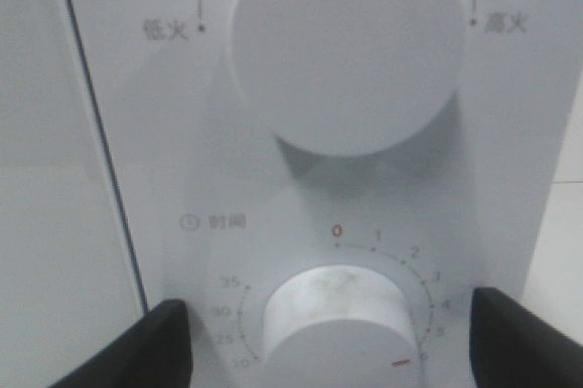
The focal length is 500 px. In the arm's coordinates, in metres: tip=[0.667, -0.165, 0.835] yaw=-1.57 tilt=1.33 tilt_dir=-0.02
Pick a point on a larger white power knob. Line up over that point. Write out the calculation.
Larger white power knob: at (348, 54)
Where the gripper would land: (344, 366)
Gap right in the picture ≈ -0.007 m
Gap up in the picture ≈ 0.002 m
Picture right, in the arm's axes = (cos(yaw), sin(yaw)) = (cos(-1.57), sin(-1.57)) = (0.001, -1.000)
Picture up, in the arm's axes = (-sin(yaw), cos(yaw)) = (1.000, 0.001)
Move = gap right × picture right + gap up × picture up = -0.007 × (0.001, -1.000) + 0.002 × (1.000, 0.001) = (0.002, 0.007) m
Goal = tip + move = (0.667, -0.165) + (0.002, 0.007) = (0.669, -0.158) m
Length of the move = √(0.002² + 0.007²) = 0.007 m
Lined up before moving (within 0.02 m)? 0.007 < 0.02, so yes
